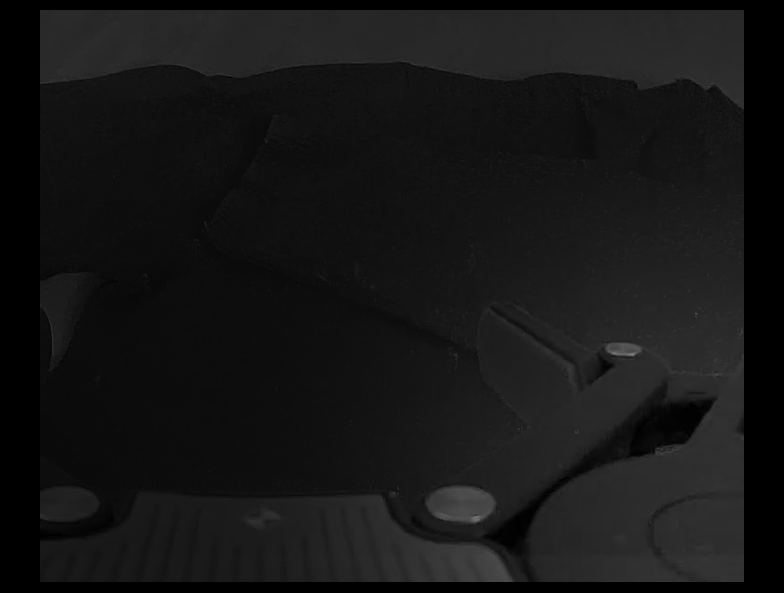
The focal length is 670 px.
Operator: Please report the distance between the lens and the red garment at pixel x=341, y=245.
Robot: about 28.4 centimetres
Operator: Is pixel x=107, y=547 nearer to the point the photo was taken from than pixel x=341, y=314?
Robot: yes
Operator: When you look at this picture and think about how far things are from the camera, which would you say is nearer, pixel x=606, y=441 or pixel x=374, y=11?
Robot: pixel x=606, y=441
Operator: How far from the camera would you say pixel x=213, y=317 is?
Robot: about 25.6 centimetres
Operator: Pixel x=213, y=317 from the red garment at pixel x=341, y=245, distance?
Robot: about 6.3 centimetres
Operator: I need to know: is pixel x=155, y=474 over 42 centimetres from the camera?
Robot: no
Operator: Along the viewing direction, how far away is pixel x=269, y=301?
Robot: about 26.4 centimetres
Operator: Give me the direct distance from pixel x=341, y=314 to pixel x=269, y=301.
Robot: about 2.9 centimetres
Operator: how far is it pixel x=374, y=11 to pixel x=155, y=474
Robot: about 33.5 centimetres
